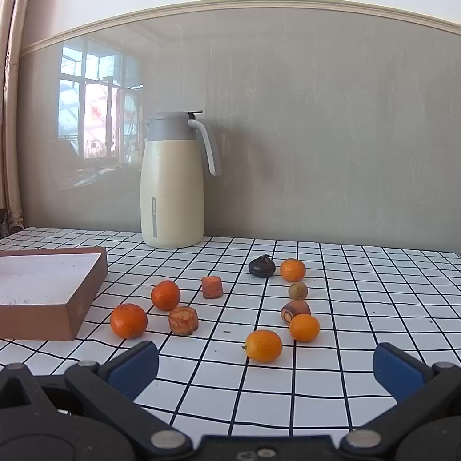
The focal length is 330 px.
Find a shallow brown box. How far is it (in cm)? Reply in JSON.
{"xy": [29, 294], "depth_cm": 41.8}
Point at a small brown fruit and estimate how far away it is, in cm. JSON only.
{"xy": [298, 306], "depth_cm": 39.1}
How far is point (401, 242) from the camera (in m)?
0.742
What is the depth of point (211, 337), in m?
0.368
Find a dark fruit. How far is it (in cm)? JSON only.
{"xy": [261, 266], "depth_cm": 53.1}
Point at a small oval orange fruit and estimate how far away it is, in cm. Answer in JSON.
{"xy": [128, 318], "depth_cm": 33.9}
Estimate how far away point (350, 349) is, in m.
0.351
